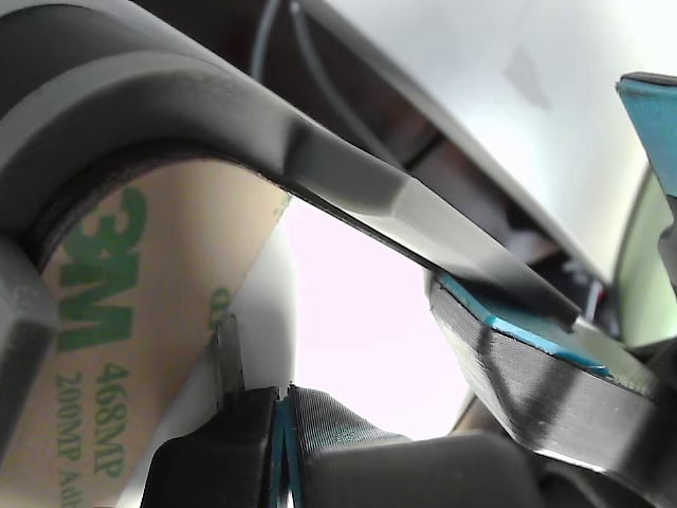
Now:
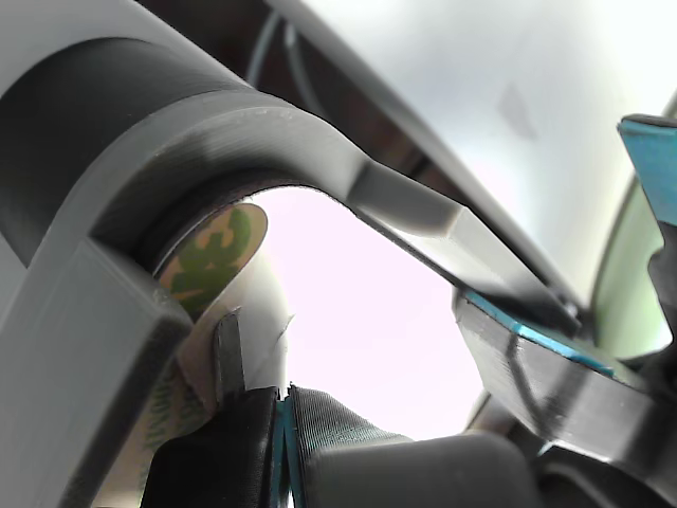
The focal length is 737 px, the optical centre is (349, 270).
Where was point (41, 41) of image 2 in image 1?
out of view
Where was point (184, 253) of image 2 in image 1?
[69, 241]
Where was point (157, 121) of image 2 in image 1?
[48, 91]
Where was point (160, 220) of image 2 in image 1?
[50, 203]
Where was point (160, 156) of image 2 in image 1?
[43, 130]
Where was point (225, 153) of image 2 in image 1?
[124, 124]
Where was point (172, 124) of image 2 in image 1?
[62, 94]
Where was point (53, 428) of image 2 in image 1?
out of view
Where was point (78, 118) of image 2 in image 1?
out of view
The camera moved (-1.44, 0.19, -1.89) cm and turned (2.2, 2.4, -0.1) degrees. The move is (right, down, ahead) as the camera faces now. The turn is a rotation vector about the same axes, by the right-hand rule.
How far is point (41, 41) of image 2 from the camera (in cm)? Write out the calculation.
Match in image 1: out of view, so can't triangulate
Depth ≈ 13.1 cm
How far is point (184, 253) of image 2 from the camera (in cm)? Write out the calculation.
Match in image 1: (69, 241)
Lens distortion: too large to triangulate
Depth ≈ 10.1 cm
